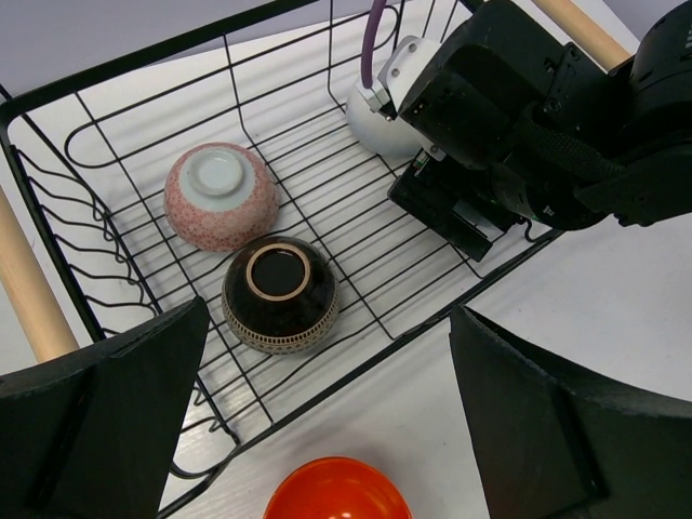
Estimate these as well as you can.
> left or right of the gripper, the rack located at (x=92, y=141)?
left
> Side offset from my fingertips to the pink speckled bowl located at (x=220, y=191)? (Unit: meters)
left 0.111
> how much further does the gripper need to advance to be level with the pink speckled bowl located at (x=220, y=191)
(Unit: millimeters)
212
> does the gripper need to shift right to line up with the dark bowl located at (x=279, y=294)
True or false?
false
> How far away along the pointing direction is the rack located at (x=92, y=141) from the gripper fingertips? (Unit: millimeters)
315
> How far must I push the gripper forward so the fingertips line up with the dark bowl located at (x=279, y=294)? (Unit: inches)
4.7
